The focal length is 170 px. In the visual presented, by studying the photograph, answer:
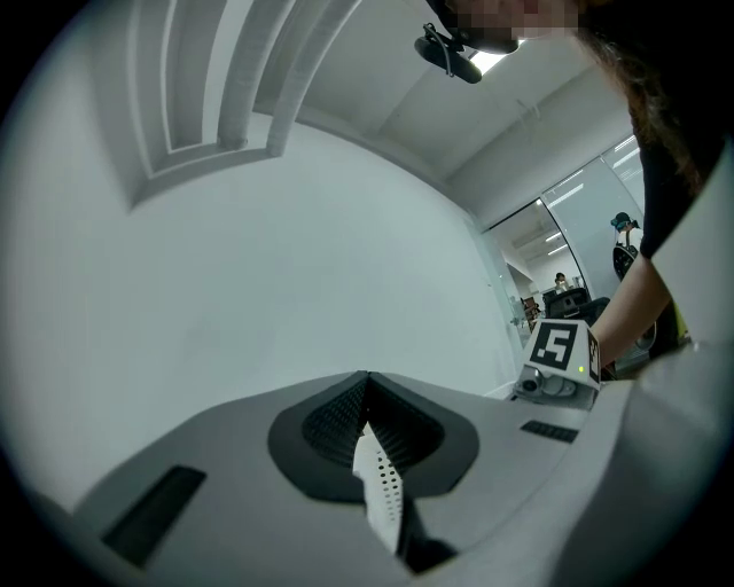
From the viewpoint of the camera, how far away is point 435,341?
78.1 cm

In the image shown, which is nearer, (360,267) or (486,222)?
(360,267)

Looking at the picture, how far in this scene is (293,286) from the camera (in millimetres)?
520

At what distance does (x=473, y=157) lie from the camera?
226.5 centimetres

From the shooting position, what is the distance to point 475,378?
2.843ft

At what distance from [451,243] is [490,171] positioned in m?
2.153

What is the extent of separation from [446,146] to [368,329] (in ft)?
9.829

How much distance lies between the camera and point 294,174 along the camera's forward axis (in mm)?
680

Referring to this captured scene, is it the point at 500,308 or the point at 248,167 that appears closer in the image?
the point at 248,167

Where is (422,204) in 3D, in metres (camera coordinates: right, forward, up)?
(0.444, 1.283, 0.702)

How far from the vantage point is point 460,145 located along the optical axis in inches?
78.98

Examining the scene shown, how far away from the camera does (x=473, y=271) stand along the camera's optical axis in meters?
1.362

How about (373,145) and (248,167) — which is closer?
(248,167)

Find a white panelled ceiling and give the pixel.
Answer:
(379, 79)

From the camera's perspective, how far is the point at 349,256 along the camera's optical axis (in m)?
0.683

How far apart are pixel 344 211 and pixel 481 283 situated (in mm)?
1310

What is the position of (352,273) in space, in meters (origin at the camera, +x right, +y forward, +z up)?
(-0.058, 0.662, 0.068)

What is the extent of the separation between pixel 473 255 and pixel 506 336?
0.850 metres
